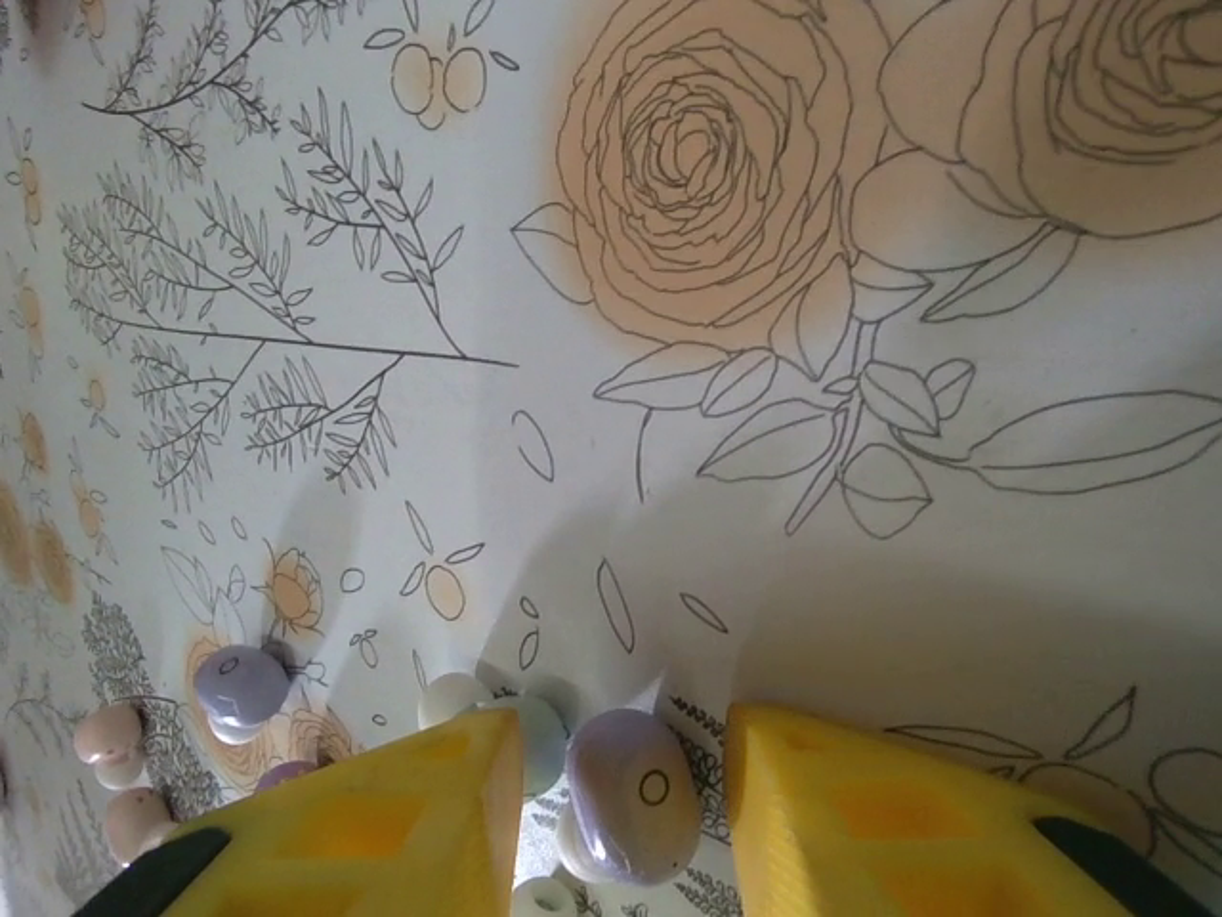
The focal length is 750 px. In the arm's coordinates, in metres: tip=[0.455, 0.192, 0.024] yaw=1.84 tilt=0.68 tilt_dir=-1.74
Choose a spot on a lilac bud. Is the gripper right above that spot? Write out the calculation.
Lilac bud: pixel (631, 797)
Where the gripper would land: (625, 742)
Error right in the image ≈ 0.002 m
Error up in the image ≈ -0.006 m
Image right, in the arm's axes = (cos(yaw), sin(yaw)) = (cos(1.84), sin(1.84)) = (-0.266, 0.964)
Image up, in the arm's axes = (-sin(yaw), cos(yaw)) = (-0.964, -0.266)
Move = error right × image right + error up × image up = 0.002 × (-0.266, 0.964) + (-0.006) × (-0.964, -0.266) = (0.005, 0.004) m
Target = tip + move = (0.455, 0.192) + (0.005, 0.004) = (0.460, 0.196) m
Length of the move = √(0.005² + 0.004²) = 0.006 m
Lined up (within 0.02 m)? 0.006 < 0.02, so yes
